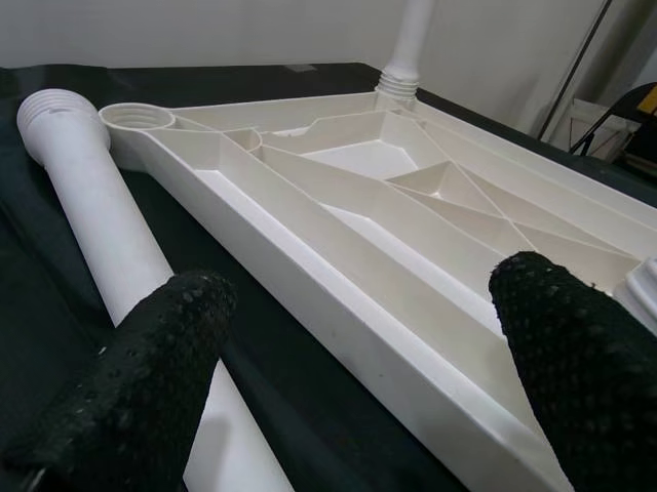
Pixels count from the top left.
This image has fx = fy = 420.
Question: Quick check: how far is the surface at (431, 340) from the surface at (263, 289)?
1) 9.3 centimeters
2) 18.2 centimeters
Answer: 1) 9.3 centimeters

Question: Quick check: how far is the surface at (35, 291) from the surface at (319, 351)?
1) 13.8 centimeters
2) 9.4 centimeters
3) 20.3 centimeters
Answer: 1) 13.8 centimeters

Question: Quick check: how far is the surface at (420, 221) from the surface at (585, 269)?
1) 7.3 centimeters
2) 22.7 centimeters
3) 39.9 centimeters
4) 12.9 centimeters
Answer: 4) 12.9 centimeters

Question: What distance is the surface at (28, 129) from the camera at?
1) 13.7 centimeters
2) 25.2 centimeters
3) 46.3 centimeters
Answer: 2) 25.2 centimeters

